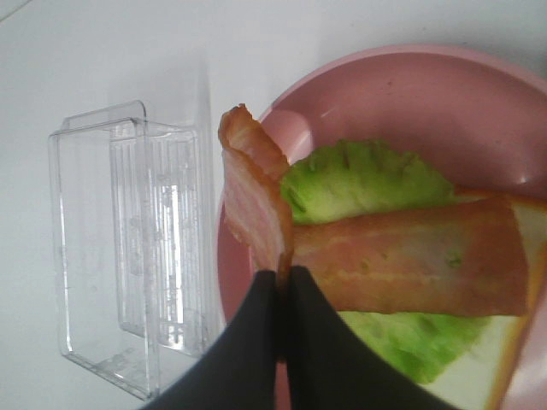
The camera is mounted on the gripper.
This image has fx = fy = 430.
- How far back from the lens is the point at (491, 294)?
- 15.2 centimetres
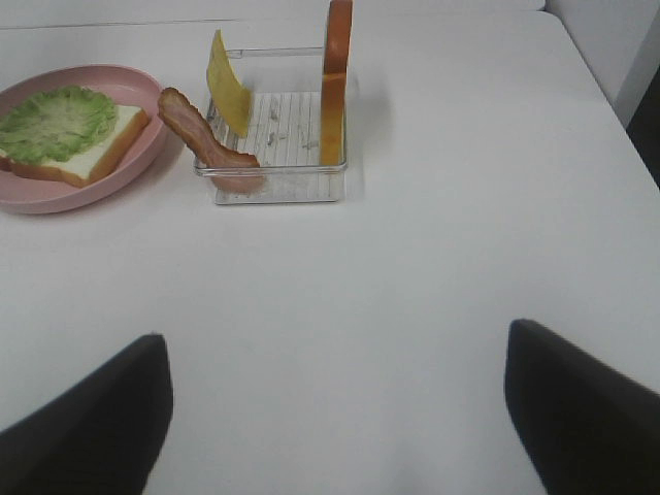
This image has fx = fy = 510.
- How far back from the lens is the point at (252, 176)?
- 44.7 centimetres
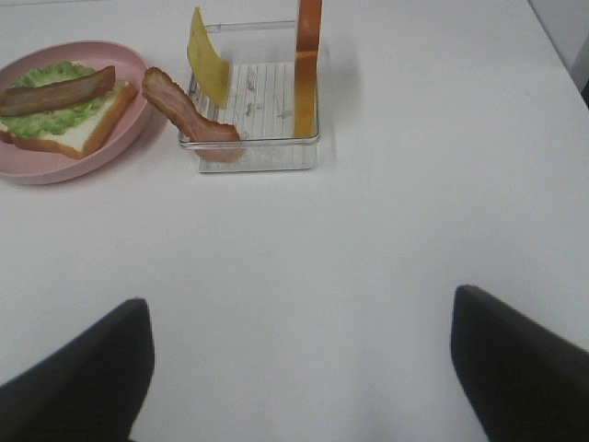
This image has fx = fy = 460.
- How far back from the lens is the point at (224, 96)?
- 52.7 centimetres
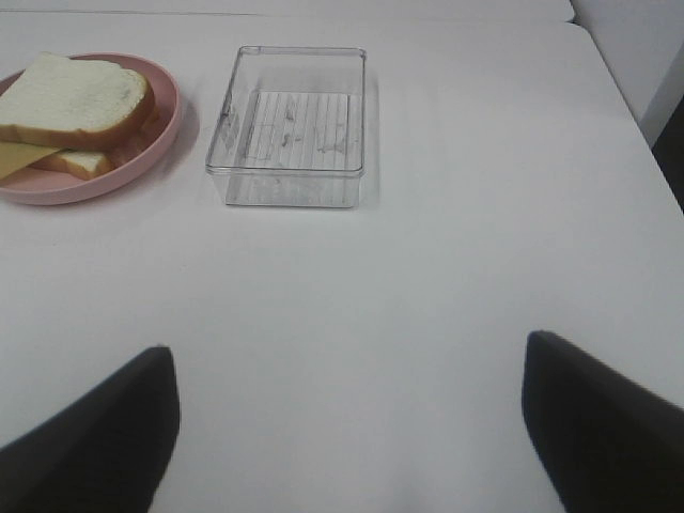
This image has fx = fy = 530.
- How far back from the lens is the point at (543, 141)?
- 53.2 centimetres
